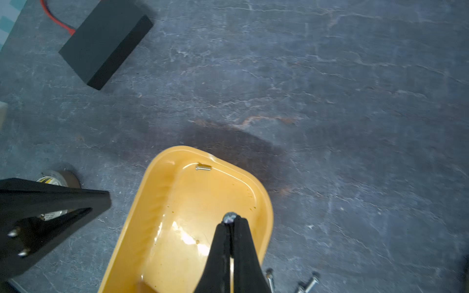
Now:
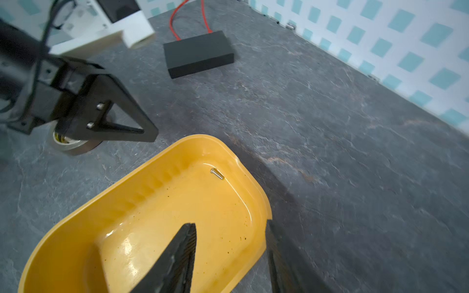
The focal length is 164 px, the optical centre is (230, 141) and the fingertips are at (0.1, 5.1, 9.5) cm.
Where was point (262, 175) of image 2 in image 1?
[245, 143]
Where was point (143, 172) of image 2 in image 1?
[138, 209]
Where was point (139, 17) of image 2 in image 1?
out of view
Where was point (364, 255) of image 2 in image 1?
[356, 163]
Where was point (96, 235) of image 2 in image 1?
[136, 277]
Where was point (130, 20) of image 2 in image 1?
out of view
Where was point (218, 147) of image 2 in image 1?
[188, 153]
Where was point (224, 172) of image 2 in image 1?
[208, 163]
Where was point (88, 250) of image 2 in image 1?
[138, 289]
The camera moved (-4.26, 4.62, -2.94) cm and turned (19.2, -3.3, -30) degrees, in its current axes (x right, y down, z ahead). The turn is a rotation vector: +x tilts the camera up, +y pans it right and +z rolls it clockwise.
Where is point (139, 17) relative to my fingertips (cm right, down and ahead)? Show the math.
Same point in image 1: out of view, so can't triangulate
Depth by eye: about 16.2 cm
Right of the camera: about -9.1 cm
Down from the camera: about -11.4 cm
Offset = (right, down, depth) - fingertips = (-9.1, -11.4, 16.2) - (0.1, 5.1, 9.5) = (-9.2, -16.5, 6.7) cm
Between the fingers? no
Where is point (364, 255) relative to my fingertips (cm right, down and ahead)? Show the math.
Same point in image 1: (356, 163)
Lens distortion: small, but non-square pixels can throw off triangulation
Depth by eye: about 21.5 cm
Right of the camera: about 17.5 cm
Down from the camera: about 13.9 cm
Offset = (right, down, depth) - fingertips = (17.5, 13.9, 21.5) - (0.1, 5.1, 9.5) = (17.4, 8.8, 12.0) cm
Between the fingers? no
